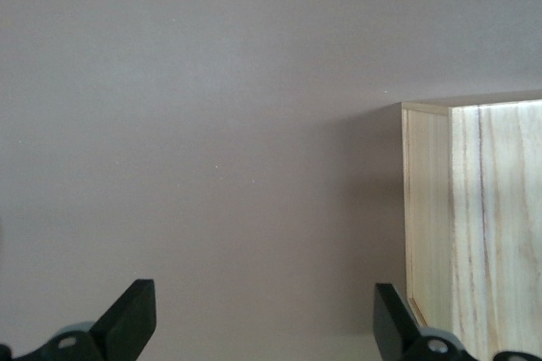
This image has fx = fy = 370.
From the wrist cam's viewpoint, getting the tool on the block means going up.
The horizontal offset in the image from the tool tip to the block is 0.235m right.
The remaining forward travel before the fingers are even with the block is 0.234m.
